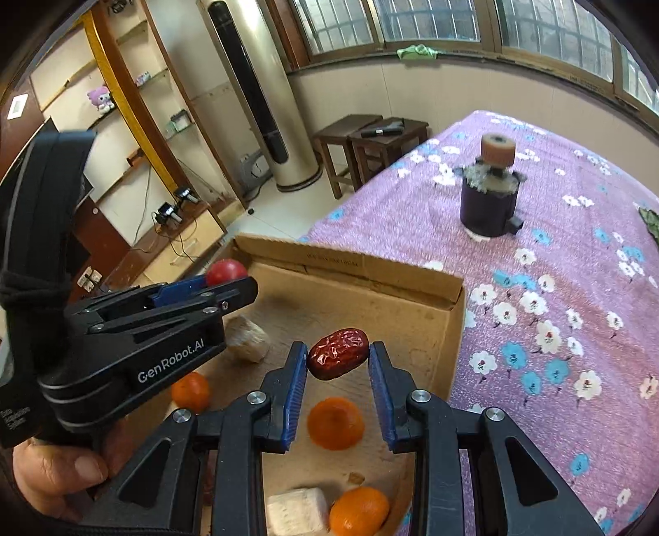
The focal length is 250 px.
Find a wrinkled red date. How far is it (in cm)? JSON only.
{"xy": [338, 353], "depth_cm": 11.6}
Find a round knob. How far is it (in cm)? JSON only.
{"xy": [498, 151], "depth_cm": 16.3}
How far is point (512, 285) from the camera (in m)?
0.172
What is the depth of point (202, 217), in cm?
138.0
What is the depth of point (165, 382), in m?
0.069
